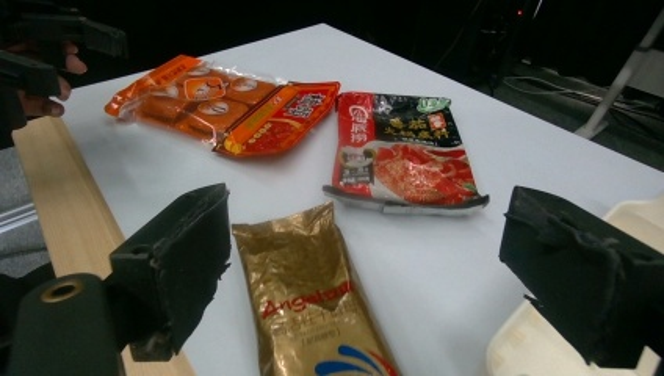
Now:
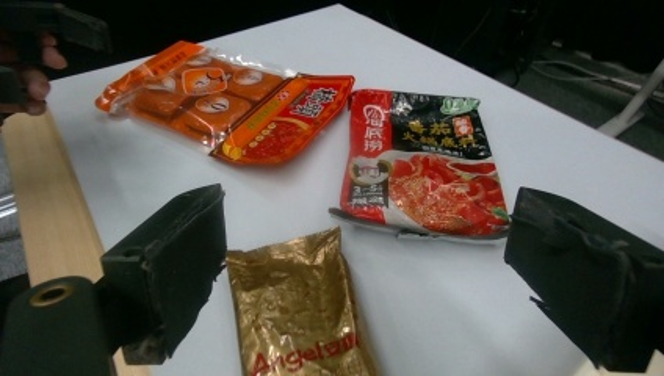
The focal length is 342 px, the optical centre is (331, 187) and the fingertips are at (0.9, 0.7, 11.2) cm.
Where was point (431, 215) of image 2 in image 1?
[411, 189]
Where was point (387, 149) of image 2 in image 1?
[371, 140]
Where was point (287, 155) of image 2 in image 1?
[282, 148]
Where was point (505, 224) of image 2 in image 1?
[473, 195]
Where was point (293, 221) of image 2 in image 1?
[291, 203]
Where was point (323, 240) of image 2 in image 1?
[318, 213]
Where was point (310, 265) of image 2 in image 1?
[308, 235]
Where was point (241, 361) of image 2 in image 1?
[253, 308]
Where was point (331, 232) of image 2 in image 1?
[325, 207]
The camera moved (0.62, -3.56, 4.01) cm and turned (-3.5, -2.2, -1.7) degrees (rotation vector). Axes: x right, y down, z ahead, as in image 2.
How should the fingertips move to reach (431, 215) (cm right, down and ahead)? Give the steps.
In image 1: (411, 189)
Lens distortion: small
With the camera's turn undone = (411, 189) rotated by (3.5, 2.2, 1.7) degrees = (425, 171)
Disparity in y = 171 - 215 = -44 px
Pixels from centre = 171 - 187 = -16 px
Depth = (focal length · move down - pixels from centre · move ahead) / disparity = (342 · (-3.56) - (-16) · 4.01) / (-44) = (-1217.52 - (-64.16)) / (-44) = -1153.36 / (-44) = 26.2 cm
Right of the camera = (x - centre x) · depth / focal length = (431 - 331) · 26.2 / 342 = 7.7 cm
Down from the camera = (y - centre y) · depth / focal length = (215 - 187) · 26.2 / 342 = 2.1 cm
From the fingertips = (right, down, depth) - fingertips = (7.7, 2.1, 26.2) - (0.9, 0.7, 11.2) = (6.8, 1.4, 15.0) cm
Is that point where the fingertips would close? no
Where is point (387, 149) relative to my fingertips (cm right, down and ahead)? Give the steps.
In image 1: (371, 140)
Lens distortion: small
With the camera's turn undone = (371, 140) rotated by (3.5, 2.2, 1.7) degrees = (387, 120)
Disparity in y = 120 - 149 = -29 px
Pixels from centre = 120 - 187 = -67 px
Depth = (focal length · move down - pixels from centre · move ahead) / disparity = (342 · (-3.56) - (-67) · 4.01) / (-29) = (-1217.52 - (-268.67)) / (-29) = -948.85 / (-29) = 32.7 cm
Right of the camera = (x - centre x) · depth / focal length = (387 - 331) · 32.7 / 342 = 5.4 cm
Down from the camera = (y - centre y) · depth / focal length = (149 - 187) · 32.7 / 342 = -3.6 cm
From the fingertips = (right, down, depth) - fingertips = (5.4, -3.6, 32.7) - (0.9, 0.7, 11.2) = (4.5, -4.3, 21.5) cm
Is that point where the fingertips would close? no
